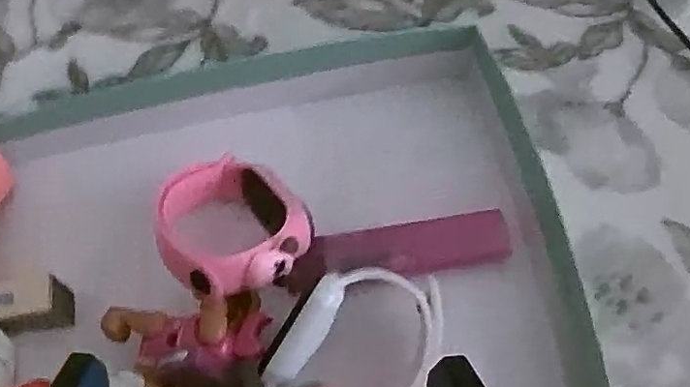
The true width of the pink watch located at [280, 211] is 49mm.
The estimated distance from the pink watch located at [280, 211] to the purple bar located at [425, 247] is 52mm.
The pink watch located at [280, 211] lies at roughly 201mm from the camera.
